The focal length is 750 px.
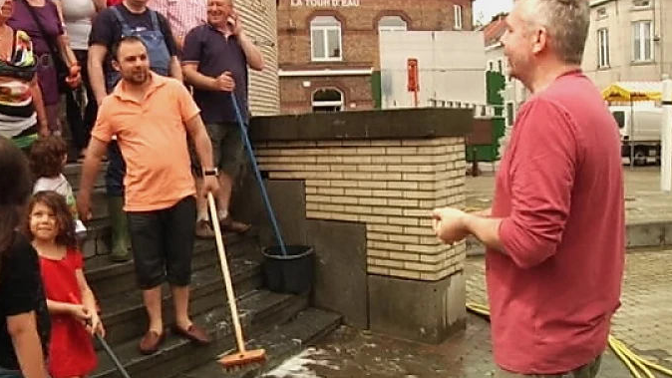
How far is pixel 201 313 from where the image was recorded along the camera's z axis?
4952mm

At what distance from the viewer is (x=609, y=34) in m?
35.5

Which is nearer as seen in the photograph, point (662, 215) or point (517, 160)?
point (517, 160)

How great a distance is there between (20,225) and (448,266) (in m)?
3.60

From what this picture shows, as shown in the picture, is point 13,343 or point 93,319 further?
point 93,319

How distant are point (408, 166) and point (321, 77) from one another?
28694 mm

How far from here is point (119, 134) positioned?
13.6 ft

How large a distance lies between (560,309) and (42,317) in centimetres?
169

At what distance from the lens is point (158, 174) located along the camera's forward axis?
4119 mm

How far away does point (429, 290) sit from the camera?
5317mm

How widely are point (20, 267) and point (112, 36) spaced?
279 centimetres

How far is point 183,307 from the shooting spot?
4435 mm

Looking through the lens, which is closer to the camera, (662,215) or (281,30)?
(662,215)

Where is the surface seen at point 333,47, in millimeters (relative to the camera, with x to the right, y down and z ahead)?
(-117, -6518, 34250)

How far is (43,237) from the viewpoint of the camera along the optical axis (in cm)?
304

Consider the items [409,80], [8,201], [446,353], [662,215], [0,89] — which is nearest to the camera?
[8,201]

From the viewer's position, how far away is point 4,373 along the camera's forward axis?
254 cm

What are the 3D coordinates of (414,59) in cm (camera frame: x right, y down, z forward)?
(163, -270, 1554)

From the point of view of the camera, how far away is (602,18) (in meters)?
36.3

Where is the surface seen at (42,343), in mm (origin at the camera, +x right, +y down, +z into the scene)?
(-1002, 527, 2523)

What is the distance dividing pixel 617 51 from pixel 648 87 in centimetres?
1056

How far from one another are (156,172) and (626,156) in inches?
821

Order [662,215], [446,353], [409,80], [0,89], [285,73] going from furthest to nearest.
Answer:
[285,73] → [409,80] → [662,215] → [446,353] → [0,89]
